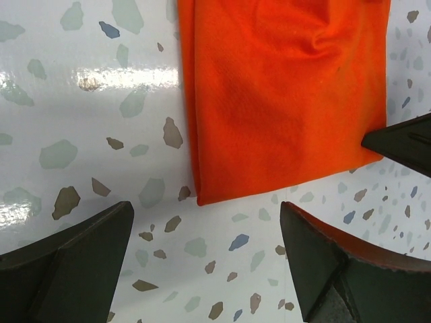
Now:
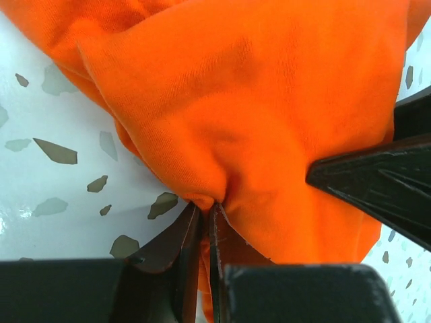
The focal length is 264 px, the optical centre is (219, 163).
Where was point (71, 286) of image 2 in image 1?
on the gripper
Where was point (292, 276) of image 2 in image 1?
on the gripper
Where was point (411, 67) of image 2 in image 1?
out of view
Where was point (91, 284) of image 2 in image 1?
on the gripper
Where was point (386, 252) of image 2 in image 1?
[408, 206]
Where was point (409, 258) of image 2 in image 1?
[428, 221]
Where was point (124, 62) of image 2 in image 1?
out of view
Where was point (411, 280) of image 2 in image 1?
[428, 243]
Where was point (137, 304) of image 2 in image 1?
on the gripper
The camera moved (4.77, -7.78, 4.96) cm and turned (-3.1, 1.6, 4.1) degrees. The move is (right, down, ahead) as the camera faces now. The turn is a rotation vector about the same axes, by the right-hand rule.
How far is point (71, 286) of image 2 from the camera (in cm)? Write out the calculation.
Same point in image 1: it moves with the camera, so can't triangulate
Depth by eye ≈ 3.1 cm
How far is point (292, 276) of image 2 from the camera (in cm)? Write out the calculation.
Same point in image 1: it moves with the camera, so can't triangulate
Depth by eye ≈ 3.2 cm
